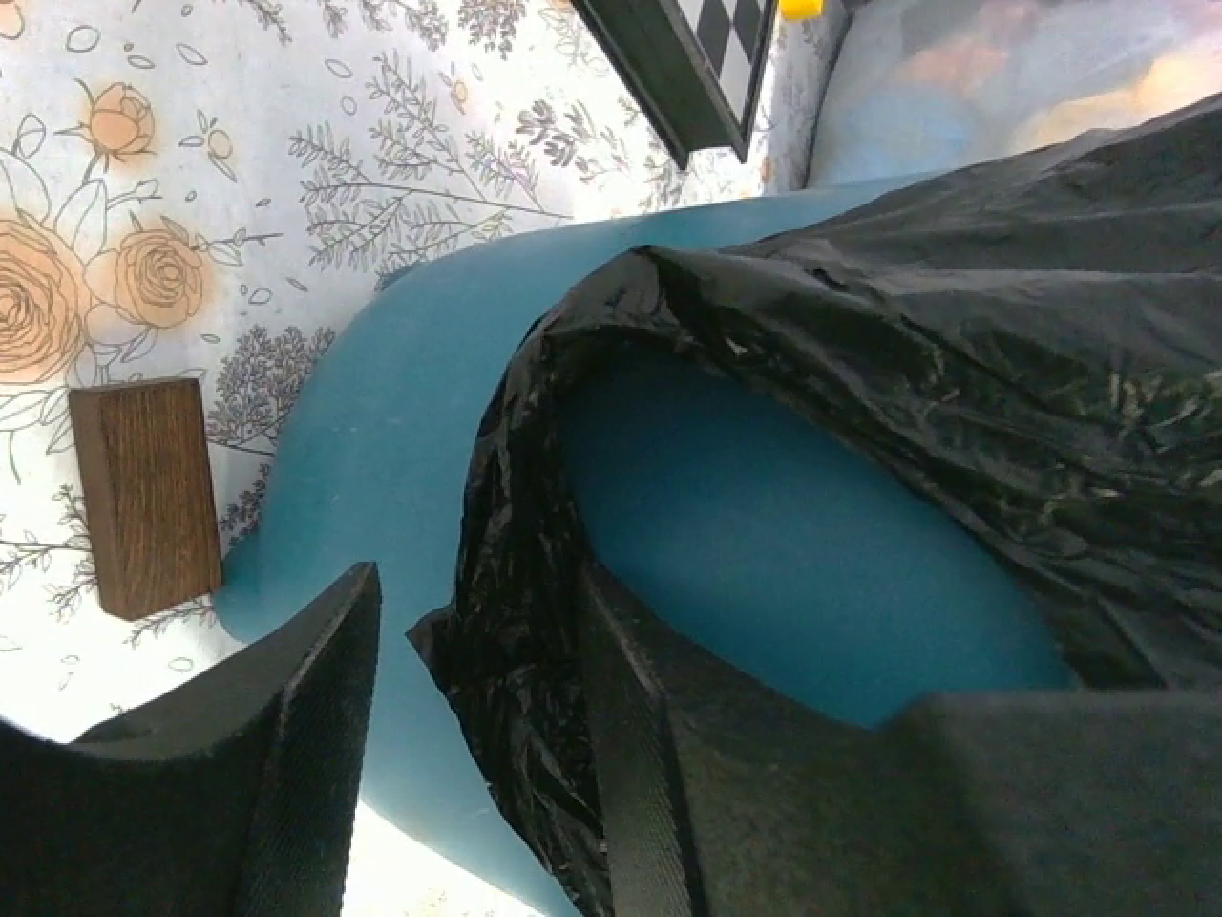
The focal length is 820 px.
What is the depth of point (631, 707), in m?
0.089
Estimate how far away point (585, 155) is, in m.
0.392
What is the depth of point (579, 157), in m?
0.388
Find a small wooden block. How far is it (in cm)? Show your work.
Pixel: (136, 421)
Opposite edges: (132, 382), (163, 607)
Span in pixels = sqrt((163 - 132)^2 + (607 - 382)^2) = 227 px
Real span: about 5.9 cm
Distance = focal length * real span / span in pixels = 820 * 5.9 / 227 = 21.3 cm
